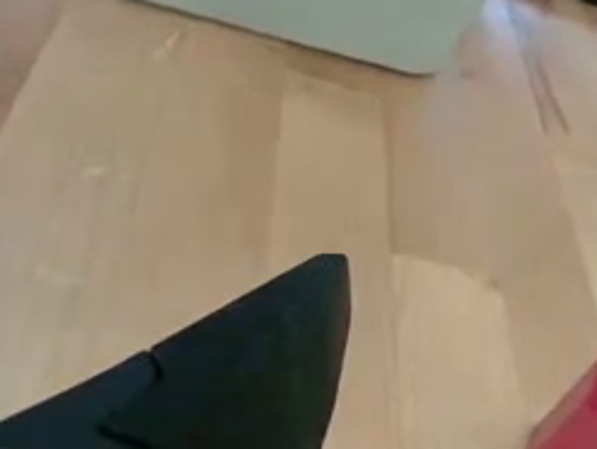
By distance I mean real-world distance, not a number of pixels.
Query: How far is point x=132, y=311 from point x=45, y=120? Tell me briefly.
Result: 0.084 m
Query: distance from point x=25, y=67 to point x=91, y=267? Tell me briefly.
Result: ~0.095 m
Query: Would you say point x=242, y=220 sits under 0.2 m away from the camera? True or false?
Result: false
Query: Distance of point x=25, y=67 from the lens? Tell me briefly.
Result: Close to 0.316 m.
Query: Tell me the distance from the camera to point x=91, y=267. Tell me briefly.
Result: About 0.265 m from the camera.
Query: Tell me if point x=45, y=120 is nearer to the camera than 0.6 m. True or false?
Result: true
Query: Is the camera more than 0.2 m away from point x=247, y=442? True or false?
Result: false
